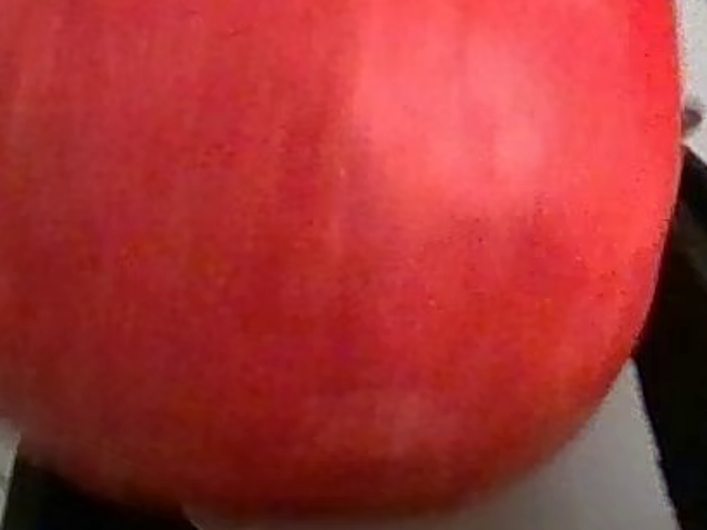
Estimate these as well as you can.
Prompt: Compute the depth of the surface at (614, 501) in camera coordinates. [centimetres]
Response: The camera is 13.6 cm from the surface at (614, 501).

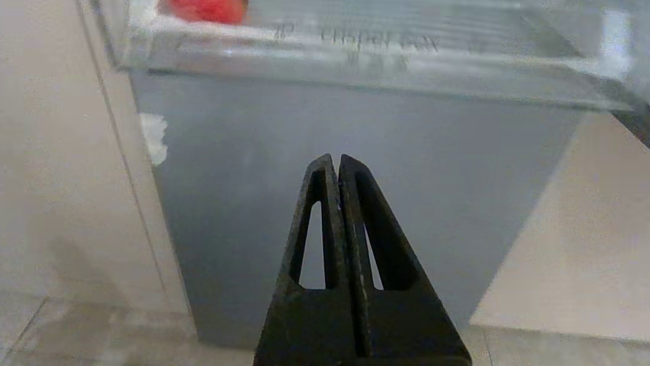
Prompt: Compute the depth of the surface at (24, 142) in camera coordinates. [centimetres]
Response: The camera is 69.5 cm from the surface at (24, 142).

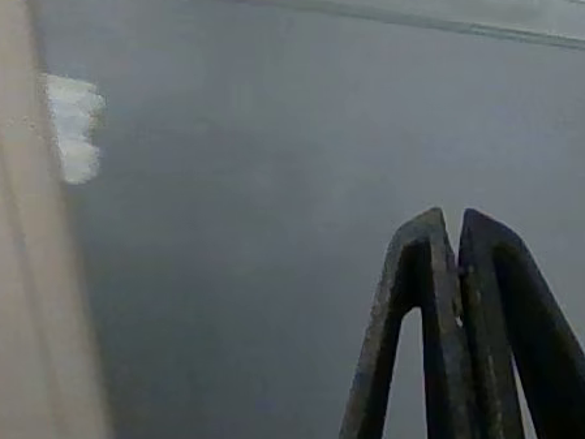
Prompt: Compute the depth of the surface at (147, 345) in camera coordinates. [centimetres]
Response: The camera is 81.5 cm from the surface at (147, 345).

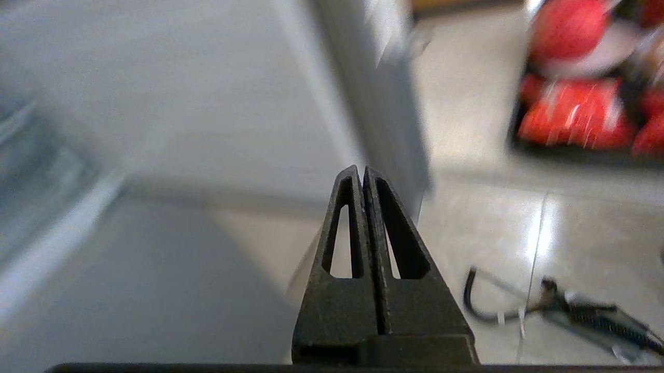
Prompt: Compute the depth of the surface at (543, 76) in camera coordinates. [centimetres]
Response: The camera is 43.1 cm from the surface at (543, 76).

